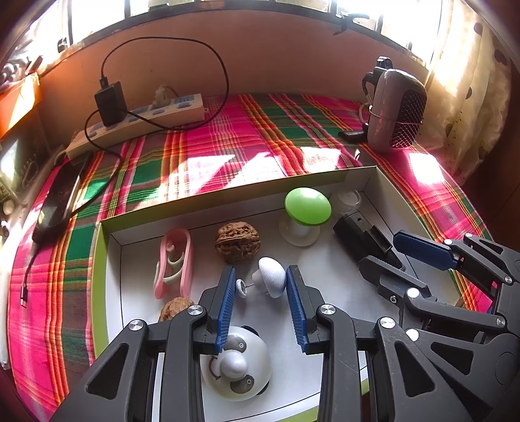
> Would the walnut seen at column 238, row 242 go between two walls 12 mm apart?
No
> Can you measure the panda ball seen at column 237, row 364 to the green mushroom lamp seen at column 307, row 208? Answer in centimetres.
10.4 cm
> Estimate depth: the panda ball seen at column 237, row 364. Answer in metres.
0.079 m
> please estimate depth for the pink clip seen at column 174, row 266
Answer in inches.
4.8 in
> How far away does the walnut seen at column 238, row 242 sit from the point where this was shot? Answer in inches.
4.9 in
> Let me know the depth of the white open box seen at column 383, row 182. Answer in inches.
6.3 in
